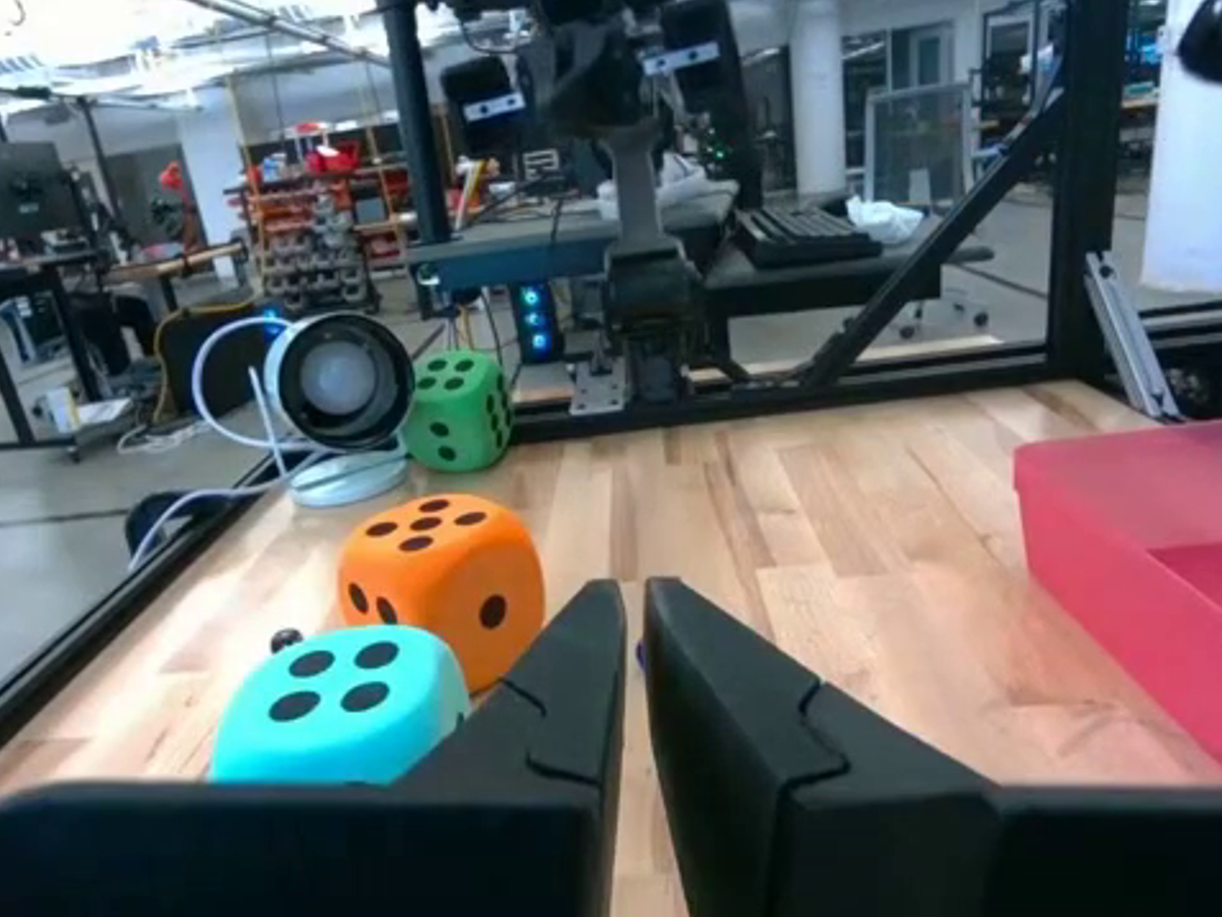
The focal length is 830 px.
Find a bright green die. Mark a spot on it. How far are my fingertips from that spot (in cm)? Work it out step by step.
Where the fingertips would meet: pixel (634, 608), depth ≈ 11.0 cm
Bright green die: pixel (457, 431), depth ≈ 68.8 cm
Forward = object depth - fingertip depth = 68.8 - 11.0 = 57.8 cm
Right of the fingertips ≈ -9.3 cm
Down from the fingertips ≈ -4.6 cm
Distance = √(forward² + right² + down²) = √(57.8² + (-9.3)² + (-4.6)²) = 58.7 cm
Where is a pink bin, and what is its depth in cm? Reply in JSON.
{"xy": [1197, 523], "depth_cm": 44.3}
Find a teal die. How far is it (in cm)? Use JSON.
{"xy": [354, 700], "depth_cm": 28.6}
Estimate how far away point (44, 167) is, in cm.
361.2
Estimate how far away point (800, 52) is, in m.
3.770
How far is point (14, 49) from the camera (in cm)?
444.7
